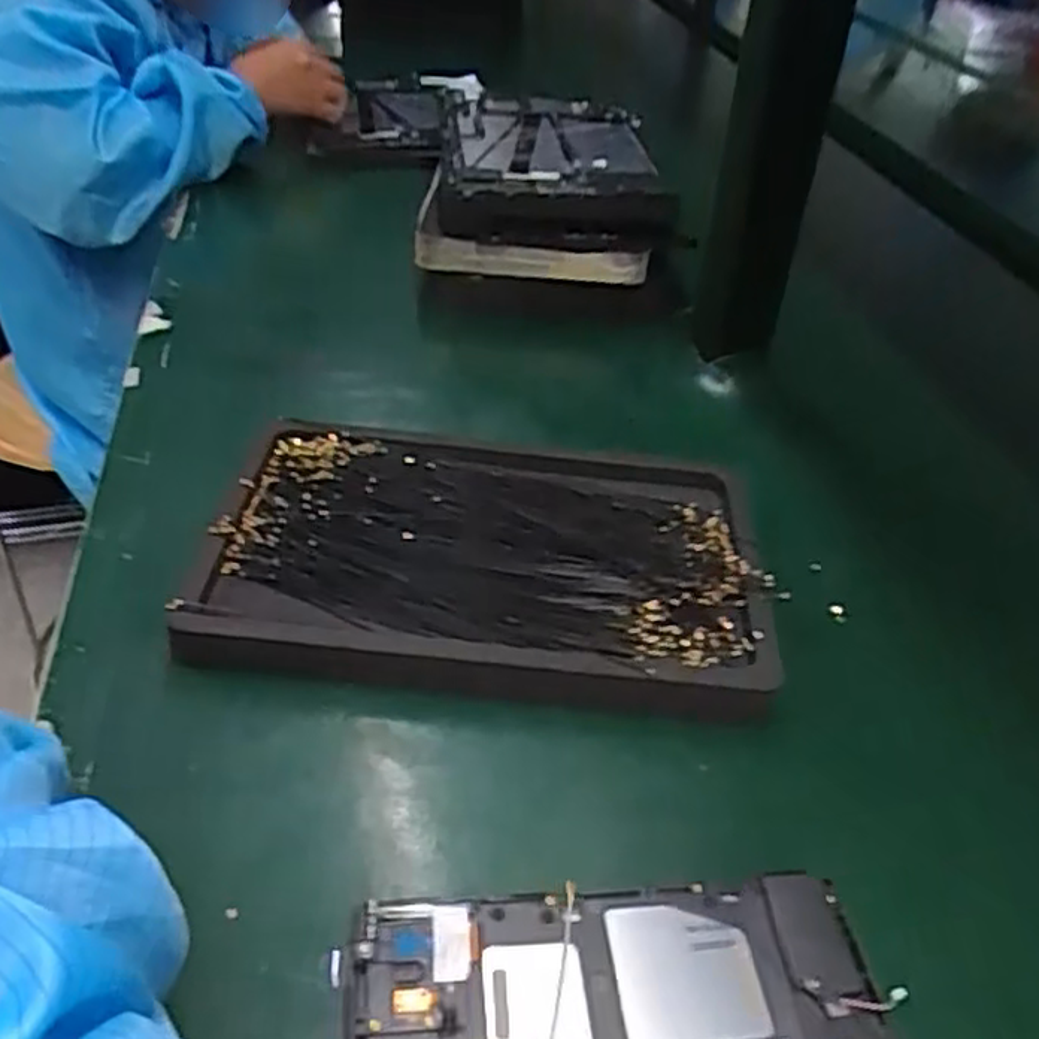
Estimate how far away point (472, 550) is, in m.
0.428
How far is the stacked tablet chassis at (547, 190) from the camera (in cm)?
67.8
